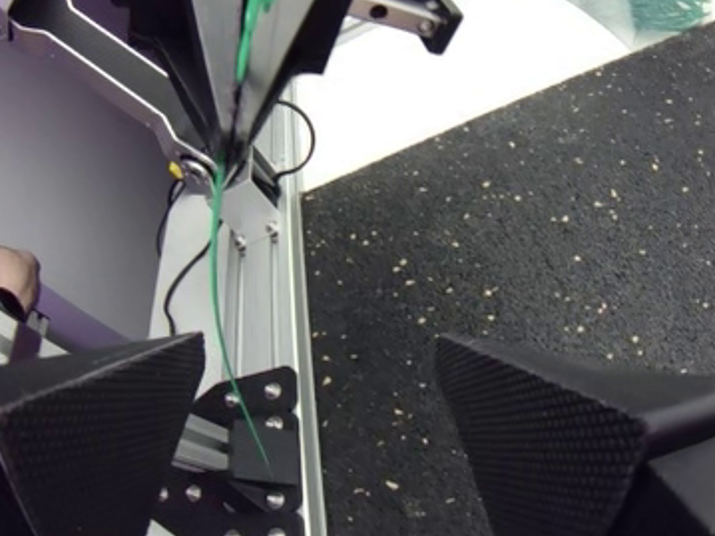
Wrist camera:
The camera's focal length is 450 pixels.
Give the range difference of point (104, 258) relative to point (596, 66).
Point (104, 258) sits 112.1 centimetres further back.
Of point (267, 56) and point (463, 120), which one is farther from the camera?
The farther one is point (463, 120).
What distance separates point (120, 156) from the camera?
Looks like 183.3 centimetres.
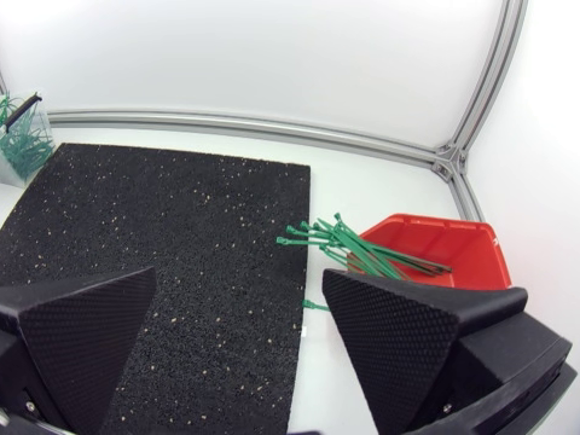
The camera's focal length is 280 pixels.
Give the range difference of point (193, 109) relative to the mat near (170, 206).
Point (193, 109) sits 10.4 centimetres further back.
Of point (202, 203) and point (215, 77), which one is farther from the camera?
The farther one is point (215, 77).
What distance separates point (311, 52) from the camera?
Looks like 52.5 centimetres.
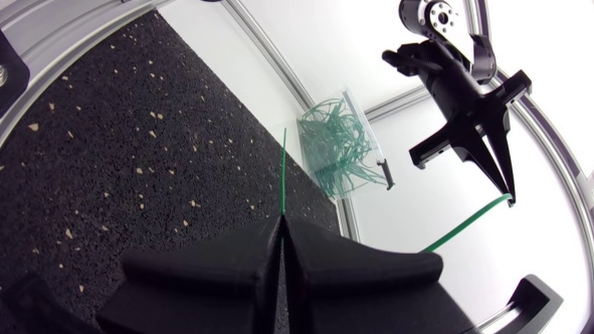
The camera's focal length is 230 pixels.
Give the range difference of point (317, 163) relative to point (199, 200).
Point (317, 163) sits 32.3 centimetres further back.
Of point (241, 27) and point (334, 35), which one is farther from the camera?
The farther one is point (334, 35).
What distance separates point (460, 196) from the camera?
Looks like 54.8 centimetres.
